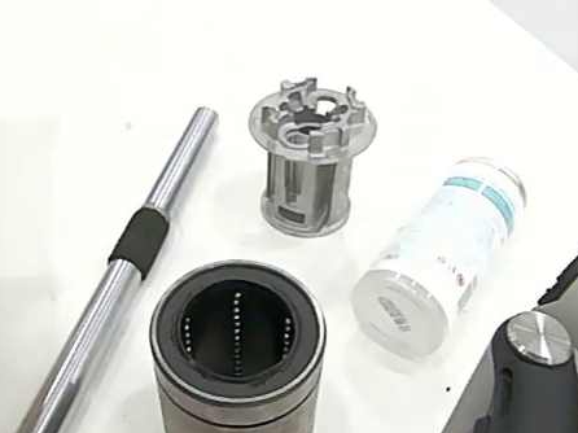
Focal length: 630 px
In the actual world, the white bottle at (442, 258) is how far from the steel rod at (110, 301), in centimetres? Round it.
About 13 cm.
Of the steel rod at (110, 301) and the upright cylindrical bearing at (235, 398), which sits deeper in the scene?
It's the steel rod.
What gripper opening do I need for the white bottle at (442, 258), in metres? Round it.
Roughly 0.04 m.
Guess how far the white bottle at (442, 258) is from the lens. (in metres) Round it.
About 0.23 m.
